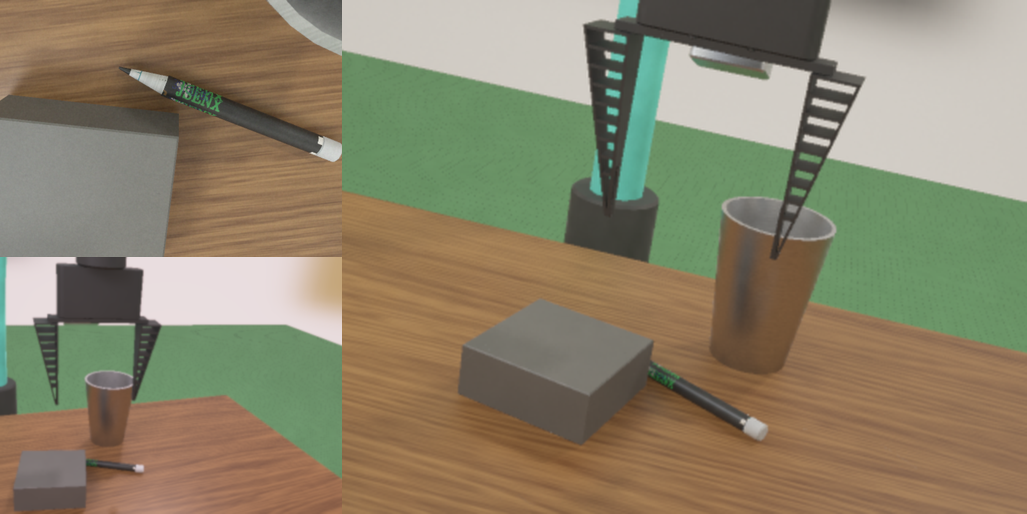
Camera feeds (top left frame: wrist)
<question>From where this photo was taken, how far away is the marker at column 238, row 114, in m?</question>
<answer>0.205 m.</answer>
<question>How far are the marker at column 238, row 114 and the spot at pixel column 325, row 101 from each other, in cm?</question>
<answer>4.9 cm.</answer>
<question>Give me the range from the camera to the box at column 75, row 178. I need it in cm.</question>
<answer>19.0 cm.</answer>
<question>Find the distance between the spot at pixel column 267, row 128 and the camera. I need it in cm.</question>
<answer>20.7 cm.</answer>
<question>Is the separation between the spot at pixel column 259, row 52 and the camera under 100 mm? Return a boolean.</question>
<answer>False</answer>
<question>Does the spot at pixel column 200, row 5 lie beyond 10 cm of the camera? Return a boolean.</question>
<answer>True</answer>
